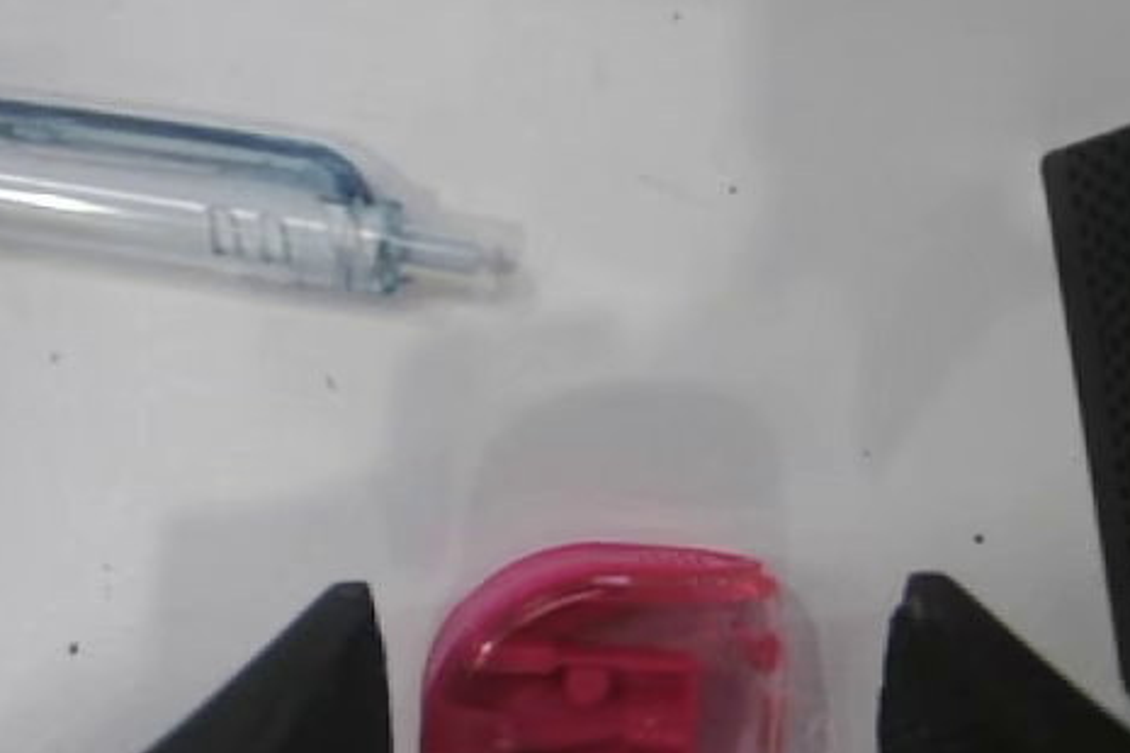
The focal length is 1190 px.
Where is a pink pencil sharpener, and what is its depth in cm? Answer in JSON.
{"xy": [603, 720], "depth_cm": 13.0}
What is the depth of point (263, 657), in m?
0.10
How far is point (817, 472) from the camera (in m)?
0.15
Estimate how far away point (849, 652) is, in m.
0.15
